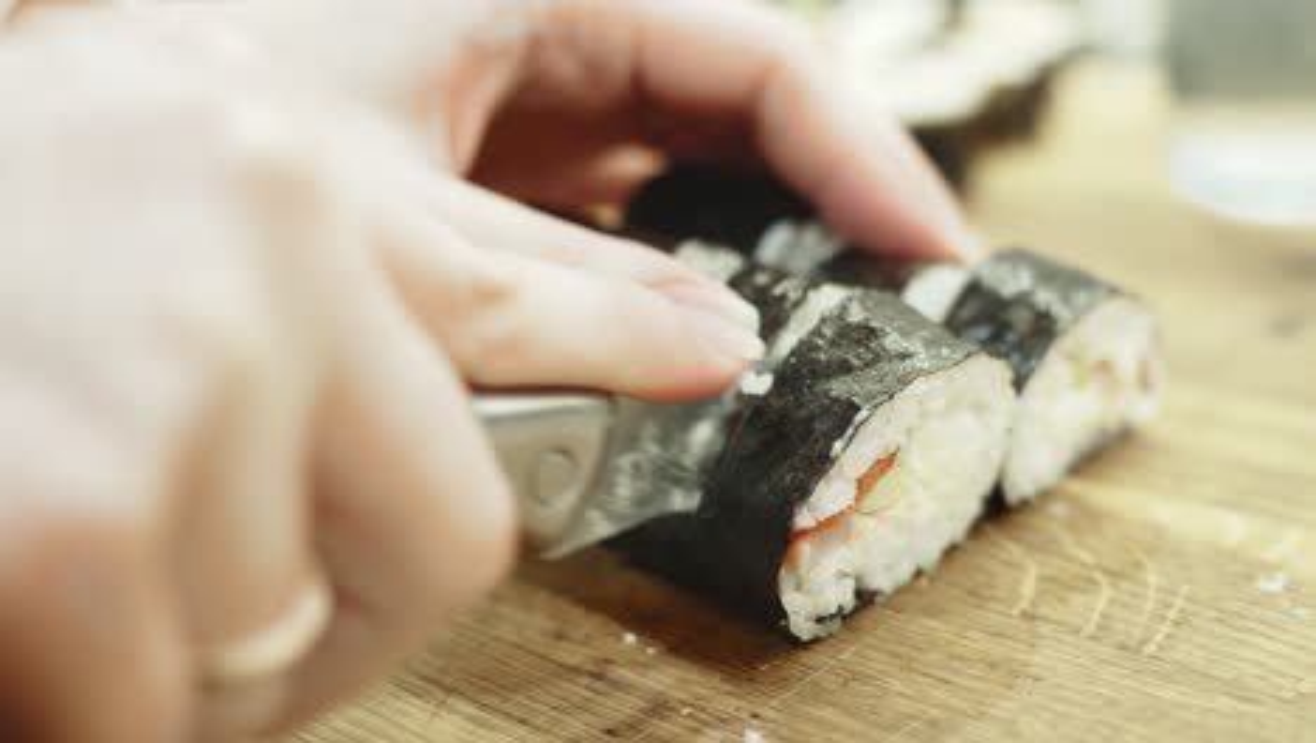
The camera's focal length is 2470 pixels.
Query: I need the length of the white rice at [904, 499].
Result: 49mm
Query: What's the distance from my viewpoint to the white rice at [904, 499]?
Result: 361mm
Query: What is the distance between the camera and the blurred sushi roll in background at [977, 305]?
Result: 388mm
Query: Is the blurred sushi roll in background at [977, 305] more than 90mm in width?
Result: No
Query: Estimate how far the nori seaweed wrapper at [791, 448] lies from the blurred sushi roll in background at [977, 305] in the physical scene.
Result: 56mm
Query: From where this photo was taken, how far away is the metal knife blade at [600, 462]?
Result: 339mm
